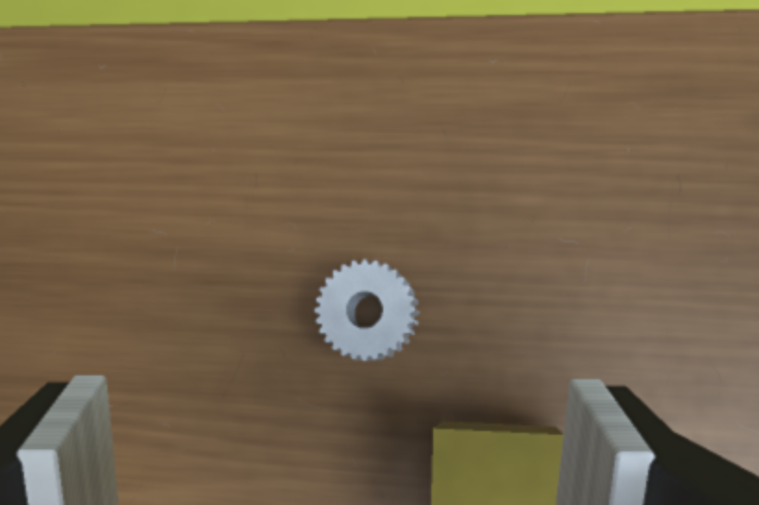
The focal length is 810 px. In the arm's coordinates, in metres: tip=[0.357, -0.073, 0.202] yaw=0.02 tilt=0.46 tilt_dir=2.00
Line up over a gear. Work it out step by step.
Gear: at (345, 306)
Going straight down, the gripper lands at: (420, 407)
Offset right in the picture ~ -0.024 m
Offset up in the picture ~ 0.035 m
Picture right, in the arm's axes = (cos(yaw), sin(yaw)) = (cos(0.02), sin(0.02)) = (1.000, 0.020)
Picture up, in the arm's axes = (-sin(yaw), cos(yaw)) = (-0.020, 1.000)
Move = offset right * picture right + offset up * picture up = -0.024 * (1.000, 0.020) + 0.035 * (-0.020, 1.000) = (-0.025, 0.035) m
Goal = tip + move = (0.357, -0.073) + (-0.025, 0.035) = (0.332, -0.038) m
Length of the move = sqrt((-0.025)**2 + 0.035**2) = 0.043 m
Lined up before moving (within 0.02 m)? 0.043 >= 0.02, so no
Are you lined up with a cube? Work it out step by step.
Cube: at (498, 485)
Going straight down, the gripper lands at: (420, 407)
Offset right in the picture ~ 0.028 m
Offset up in the picture ~ -0.022 m
Picture right, in the arm's axes = (cos(yaw), sin(yaw)) = (cos(0.02), sin(0.02)) = (1.000, 0.020)
Picture up, in the arm's axes = (-sin(yaw), cos(yaw)) = (-0.020, 1.000)
Move = offset right * picture right + offset up * picture up = 0.028 * (1.000, 0.020) + (-0.022) * (-0.020, 1.000) = (0.028, -0.021) m
Goal = tip + move = (0.357, -0.073) + (0.028, -0.021) = (0.385, -0.094) m
Length of the move = sqrt(0.028**2 + (-0.021)**2) = 0.035 m
Lined up (within 0.02 m)? 0.035 >= 0.02, so no
